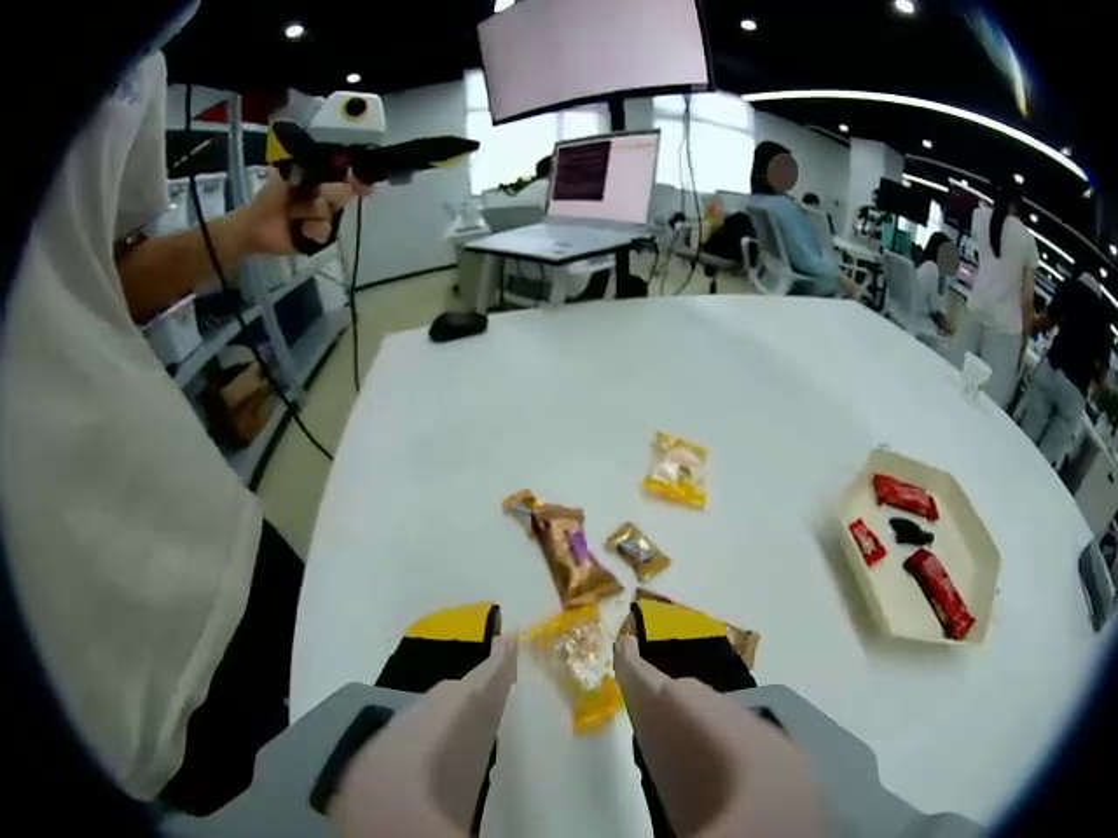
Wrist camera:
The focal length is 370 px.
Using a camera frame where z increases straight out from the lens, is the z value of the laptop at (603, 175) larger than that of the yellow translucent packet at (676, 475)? Yes
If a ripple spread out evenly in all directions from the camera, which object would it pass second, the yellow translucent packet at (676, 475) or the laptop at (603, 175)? The laptop
